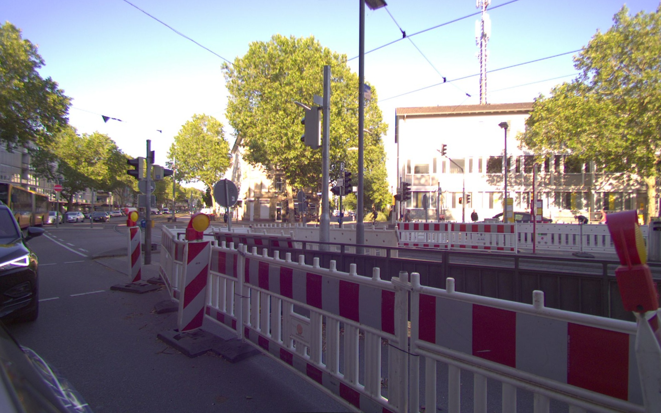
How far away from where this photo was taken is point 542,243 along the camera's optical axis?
11892mm

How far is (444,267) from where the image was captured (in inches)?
374

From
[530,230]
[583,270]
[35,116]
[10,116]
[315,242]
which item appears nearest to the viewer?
[315,242]

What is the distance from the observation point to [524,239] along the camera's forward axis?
485 inches

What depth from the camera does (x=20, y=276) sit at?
410 centimetres

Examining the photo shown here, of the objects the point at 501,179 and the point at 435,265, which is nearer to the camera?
the point at 435,265

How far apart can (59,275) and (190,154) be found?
172 ft

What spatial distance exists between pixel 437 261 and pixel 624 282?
14.4ft

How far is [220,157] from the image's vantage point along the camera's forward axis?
5822 centimetres

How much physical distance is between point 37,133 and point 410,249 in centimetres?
4509

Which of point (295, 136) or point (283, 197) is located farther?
point (283, 197)

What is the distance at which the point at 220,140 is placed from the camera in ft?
205

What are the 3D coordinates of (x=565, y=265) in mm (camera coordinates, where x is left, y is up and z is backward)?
(-6789, -1652, -9734)

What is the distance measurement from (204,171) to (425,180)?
137 feet

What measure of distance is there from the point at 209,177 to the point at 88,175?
2336 centimetres

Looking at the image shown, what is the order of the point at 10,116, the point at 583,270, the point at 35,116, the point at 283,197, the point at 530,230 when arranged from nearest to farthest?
the point at 583,270
the point at 530,230
the point at 10,116
the point at 35,116
the point at 283,197

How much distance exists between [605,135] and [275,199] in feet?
132

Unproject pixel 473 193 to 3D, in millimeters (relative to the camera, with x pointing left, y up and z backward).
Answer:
(-15995, 1241, -37126)

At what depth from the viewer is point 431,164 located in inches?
1491

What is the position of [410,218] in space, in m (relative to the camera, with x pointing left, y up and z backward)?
(-4.97, -0.75, -20.10)

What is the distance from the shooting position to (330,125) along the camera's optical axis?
5.15 metres

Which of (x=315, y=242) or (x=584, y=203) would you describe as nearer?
(x=315, y=242)

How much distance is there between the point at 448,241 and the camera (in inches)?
545
